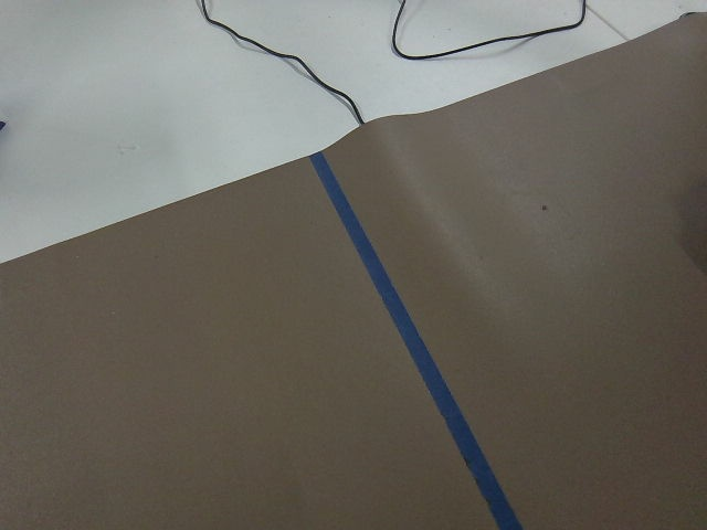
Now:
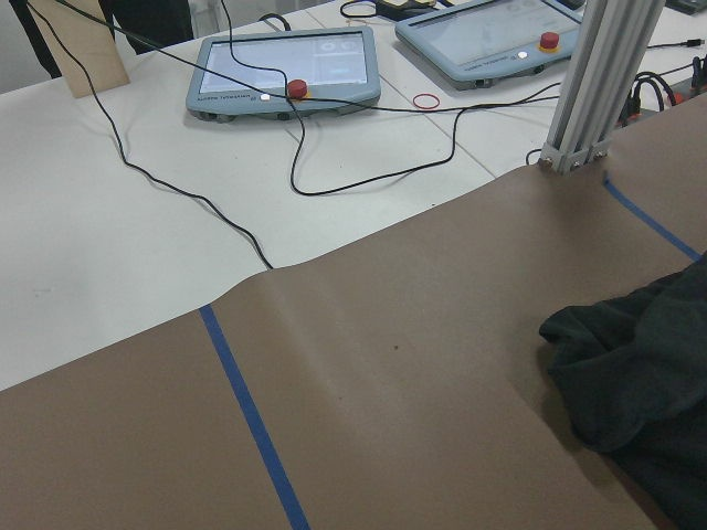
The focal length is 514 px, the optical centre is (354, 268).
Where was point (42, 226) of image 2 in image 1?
[124, 83]
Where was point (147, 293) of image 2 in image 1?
[237, 154]
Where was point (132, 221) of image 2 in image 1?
[218, 80]
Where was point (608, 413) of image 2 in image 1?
out of view
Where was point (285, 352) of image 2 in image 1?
[410, 204]
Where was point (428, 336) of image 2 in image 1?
[581, 195]
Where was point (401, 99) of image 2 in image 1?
out of view
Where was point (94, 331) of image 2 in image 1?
[183, 190]
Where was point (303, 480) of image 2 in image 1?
[437, 338]
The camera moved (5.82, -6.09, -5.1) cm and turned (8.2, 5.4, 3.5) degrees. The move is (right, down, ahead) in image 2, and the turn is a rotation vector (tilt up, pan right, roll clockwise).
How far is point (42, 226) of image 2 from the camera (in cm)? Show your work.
Match in image 1: (124, 83)
Lens distortion: small
With the camera's turn undone = (124, 83) rotated by (-8.2, -5.4, -3.5) degrees = (65, 171)
Shift in y = 171 - 226 = -55 px
Pixels from centre = 171 - 268 = -97 px
Depth = (focal length · move down - pixels from centre · move ahead) / shift = (514 · (-6.09) - (-97) · (-5.1)) / (-55) = (-3130.26 - 494.7) / (-55) = -3624.96 / (-55) = 65.9 cm
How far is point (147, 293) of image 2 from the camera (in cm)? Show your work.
Match in image 1: (237, 154)
Lens distortion: small
With the camera's turn undone = (237, 154) rotated by (-8.2, -5.4, -3.5) degrees = (183, 236)
Shift in y = 236 - 293 = -57 px
Pixels from centre = 236 - 268 = -32 px
Depth = (focal length · move down - pixels from centre · move ahead) / shift = (514 · (-6.09) - (-32) · (-5.1)) / (-57) = (-3130.26 - 163.2) / (-57) = -3293.46 / (-57) = 57.8 cm
